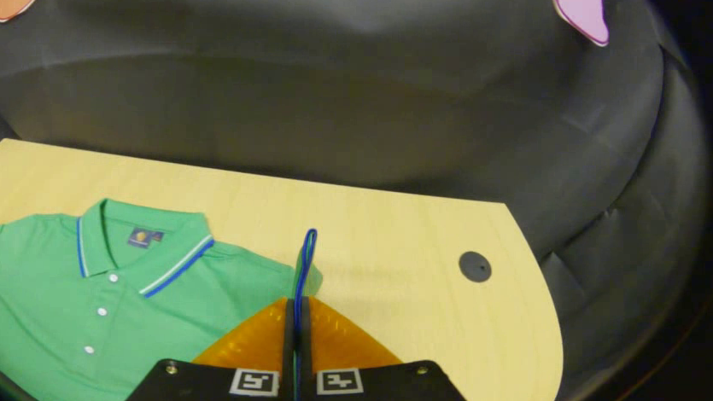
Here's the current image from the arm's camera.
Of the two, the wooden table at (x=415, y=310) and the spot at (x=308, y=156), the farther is the spot at (x=308, y=156).
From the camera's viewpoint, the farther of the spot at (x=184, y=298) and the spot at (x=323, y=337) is the spot at (x=184, y=298).
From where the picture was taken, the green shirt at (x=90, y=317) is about 14.6 cm away.
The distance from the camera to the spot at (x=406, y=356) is 22.9 cm.
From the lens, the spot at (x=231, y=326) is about 20.7 cm away.
